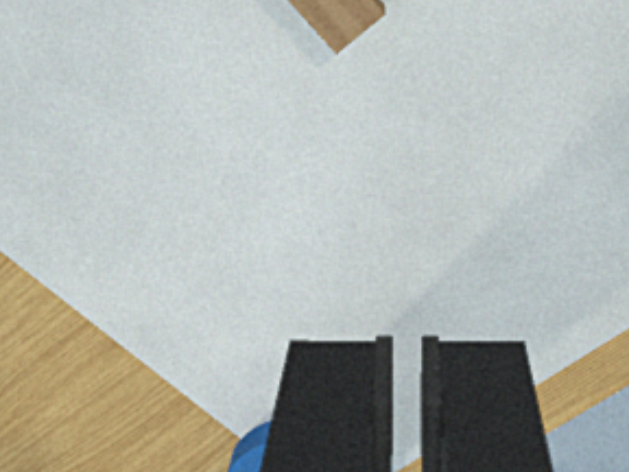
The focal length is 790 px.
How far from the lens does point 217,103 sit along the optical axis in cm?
36.7

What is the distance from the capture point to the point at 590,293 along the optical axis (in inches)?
15.90

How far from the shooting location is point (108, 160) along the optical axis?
388 mm

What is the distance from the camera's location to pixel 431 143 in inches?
14.47

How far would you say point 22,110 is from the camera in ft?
1.241

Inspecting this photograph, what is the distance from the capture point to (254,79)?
0.360m

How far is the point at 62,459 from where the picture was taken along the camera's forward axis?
1.631 feet

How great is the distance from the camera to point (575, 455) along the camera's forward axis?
175.1 cm
